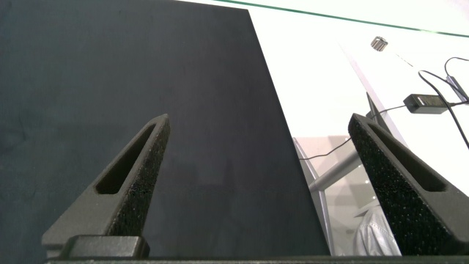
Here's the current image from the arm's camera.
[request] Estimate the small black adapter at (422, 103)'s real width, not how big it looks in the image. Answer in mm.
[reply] About 53mm across.
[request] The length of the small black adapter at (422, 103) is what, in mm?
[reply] around 112mm
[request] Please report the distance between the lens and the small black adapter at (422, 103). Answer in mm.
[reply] About 651mm.
